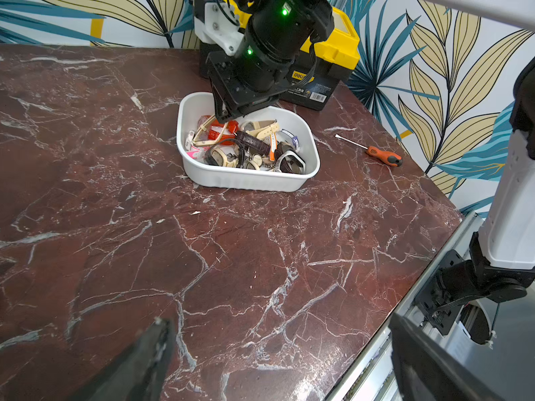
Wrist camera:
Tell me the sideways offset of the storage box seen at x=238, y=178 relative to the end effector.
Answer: Left: 2.7in
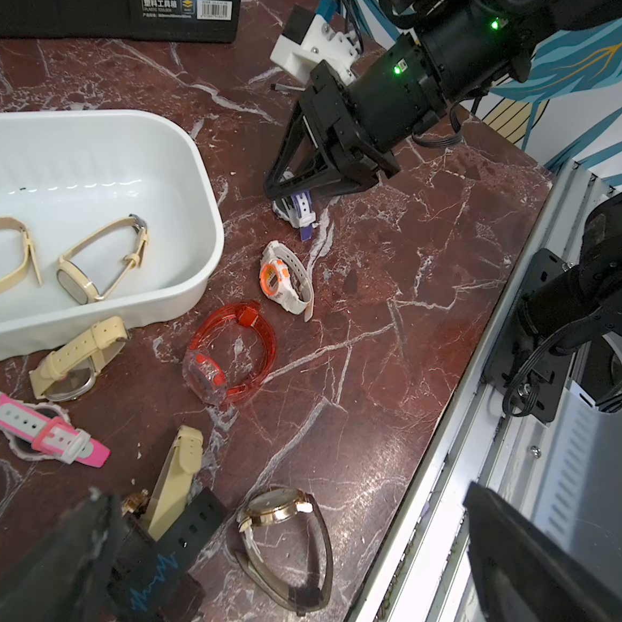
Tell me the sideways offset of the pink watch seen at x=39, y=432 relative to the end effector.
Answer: Left: 5.8in
